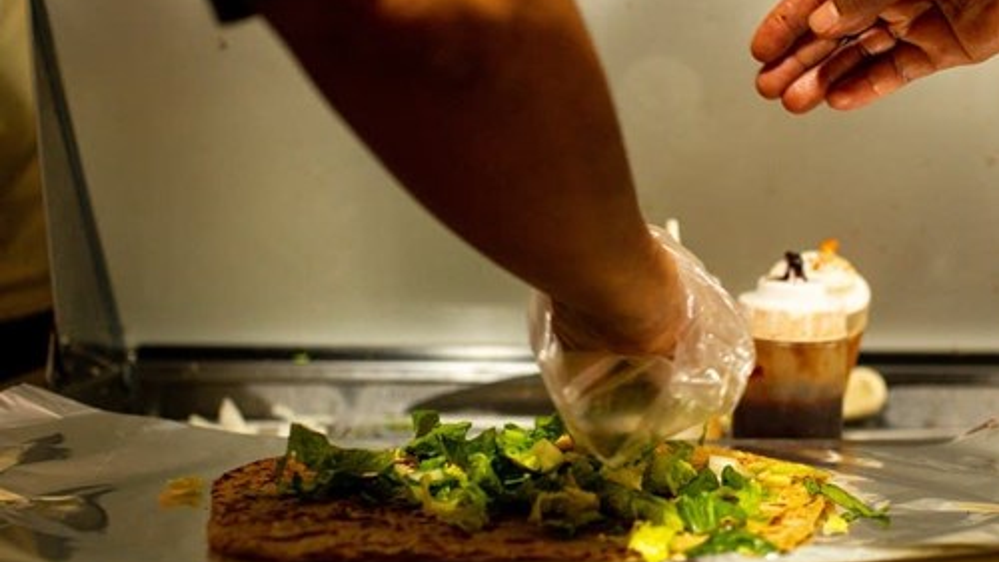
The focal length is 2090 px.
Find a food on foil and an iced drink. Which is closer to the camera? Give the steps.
Food on foil: at (514, 501), depth ≈ 96.5 cm
Iced drink: at (802, 347), depth ≈ 115.3 cm
Comparison: 96.5 < 115.3
Closer to the camera: food on foil
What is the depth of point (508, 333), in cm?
133.1
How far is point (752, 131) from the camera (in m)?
1.312
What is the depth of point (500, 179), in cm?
74.3
